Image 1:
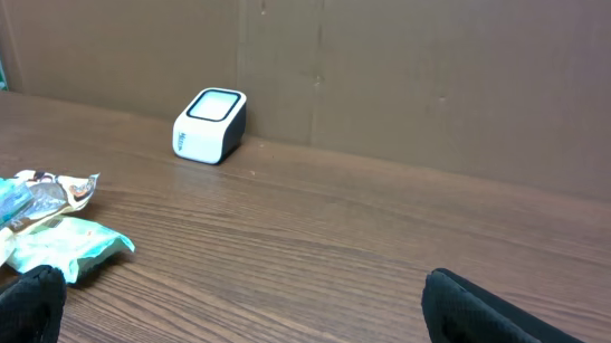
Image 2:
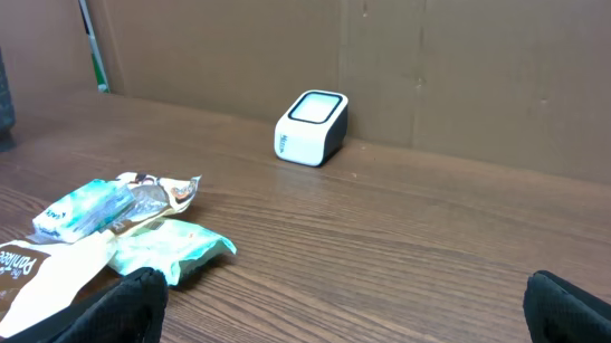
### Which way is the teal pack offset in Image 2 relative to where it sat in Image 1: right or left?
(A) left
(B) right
(B) right

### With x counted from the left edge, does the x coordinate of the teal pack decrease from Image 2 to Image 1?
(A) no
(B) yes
(B) yes

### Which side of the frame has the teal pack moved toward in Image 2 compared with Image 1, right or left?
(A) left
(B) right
(B) right

